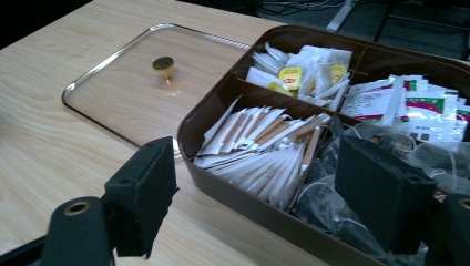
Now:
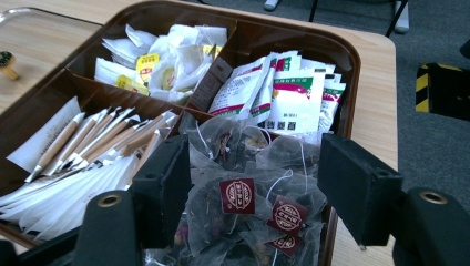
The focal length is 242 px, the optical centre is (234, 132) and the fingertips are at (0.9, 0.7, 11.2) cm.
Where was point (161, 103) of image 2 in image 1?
[313, 107]
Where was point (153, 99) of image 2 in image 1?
[306, 103]
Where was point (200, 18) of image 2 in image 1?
[326, 41]
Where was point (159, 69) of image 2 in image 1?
[306, 80]
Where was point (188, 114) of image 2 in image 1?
[337, 118]
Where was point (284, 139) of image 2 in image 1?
[430, 145]
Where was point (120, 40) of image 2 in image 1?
[263, 54]
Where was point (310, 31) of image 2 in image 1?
[434, 59]
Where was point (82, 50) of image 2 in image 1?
[243, 60]
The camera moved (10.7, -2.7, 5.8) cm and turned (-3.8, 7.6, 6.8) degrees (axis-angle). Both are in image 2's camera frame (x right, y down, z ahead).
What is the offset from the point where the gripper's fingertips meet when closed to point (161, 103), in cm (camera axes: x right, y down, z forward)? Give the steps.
In image 1: (313, 107)
Lens distortion: small
With the camera's turn undone = (313, 107) rotated by (3.8, -7.6, -6.8) degrees = (275, 85)
Disparity in x = 275 - 161 = 114 px
Pixels from centre = 275 - 234 = 41 px
Depth = (focal length * move right - pixels from centre * move ahead) / disparity = (242 * 10.7 - 41 * 5.8) / 114 = (2589.4 - 237.8) / 114 = 2351.6 / 114 = 20.6 cm
Right of the camera = (x - centre x) * depth / focal length = (161 - 234) * 20.6 / 242 = -6.2 cm
Down from the camera = (y - centre y) * depth / focal length = (103 - 132) * 20.6 / 242 = -2.5 cm
From the fingertips = (right, down, depth) - fingertips = (-6.2, -2.5, 20.6) - (0.9, 0.7, 11.2) = (-7.1, -3.2, 9.4) cm
If I closed now, would that point be between the fingertips? no
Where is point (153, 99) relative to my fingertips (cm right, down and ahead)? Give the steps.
In image 1: (306, 103)
Lens distortion: small
With the camera's turn undone = (306, 103) rotated by (3.8, -7.6, -6.8) degrees = (268, 81)
Disparity in x = 268 - 153 = 115 px
Pixels from centre = 268 - 234 = 34 px
Depth = (focal length * move right - pixels from centre * move ahead) / disparity = (242 * 10.7 - 34 * 5.8) / 115 = (2589.4 - 197.2) / 115 = 2392.2 / 115 = 20.8 cm
Right of the camera = (x - centre x) * depth / focal length = (153 - 234) * 20.8 / 242 = -7.0 cm
Down from the camera = (y - centre y) * depth / focal length = (99 - 132) * 20.8 / 242 = -2.8 cm
From the fingertips = (right, down, depth) - fingertips = (-7.0, -2.8, 20.8) - (0.9, 0.7, 11.2) = (-7.9, -3.5, 9.6) cm
If I closed now, would that point be between the fingertips? no
